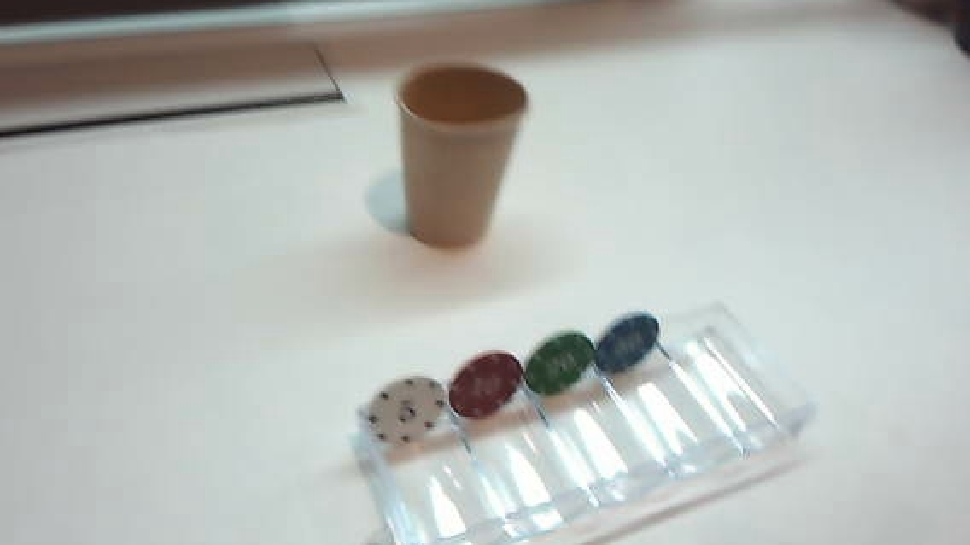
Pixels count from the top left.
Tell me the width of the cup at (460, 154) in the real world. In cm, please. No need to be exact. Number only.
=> 6
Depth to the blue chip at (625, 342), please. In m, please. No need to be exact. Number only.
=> 0.39
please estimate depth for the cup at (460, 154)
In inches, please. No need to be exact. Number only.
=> 16
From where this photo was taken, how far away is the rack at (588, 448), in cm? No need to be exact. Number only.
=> 37
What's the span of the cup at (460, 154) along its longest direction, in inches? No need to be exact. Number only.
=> 4
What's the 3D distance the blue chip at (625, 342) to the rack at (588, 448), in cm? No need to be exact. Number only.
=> 6
